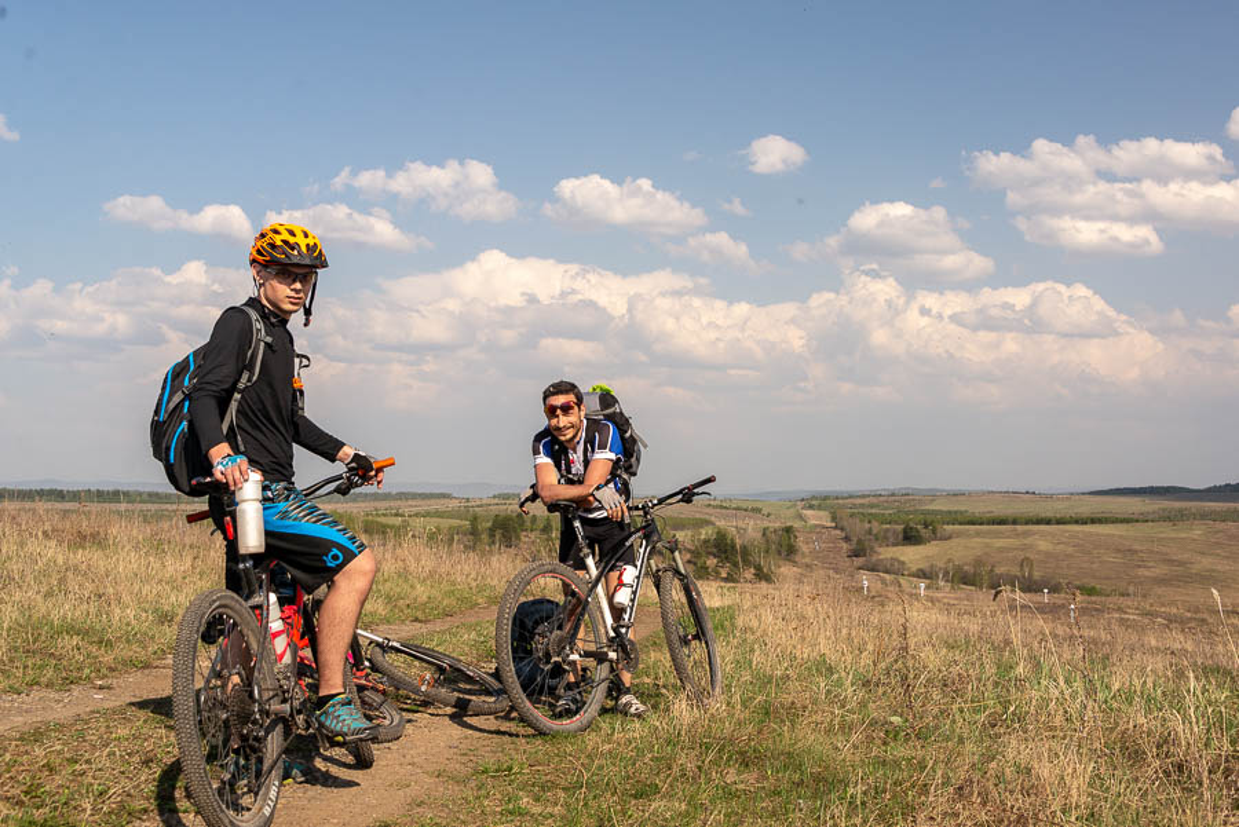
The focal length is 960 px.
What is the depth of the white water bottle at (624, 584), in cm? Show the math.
Endpoints: (629, 565), (619, 608)
True size ≈ 28.4 cm
Size in the image = √((629 - 619)² + (608 - 565)²) = 44 px
Depth = focal length × true size / size in the image = 960 × 28.4 / 44 = 619.6 cm
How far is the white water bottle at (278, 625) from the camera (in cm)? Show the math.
Endpoints: (268, 594), (287, 666)
True size ≈ 31.7 cm
Size in the image = √((287 - 268)² + (666 - 594)²) = 74 px
Depth = focal length × true size / size in the image = 960 × 31.7 / 74 = 411.2 cm
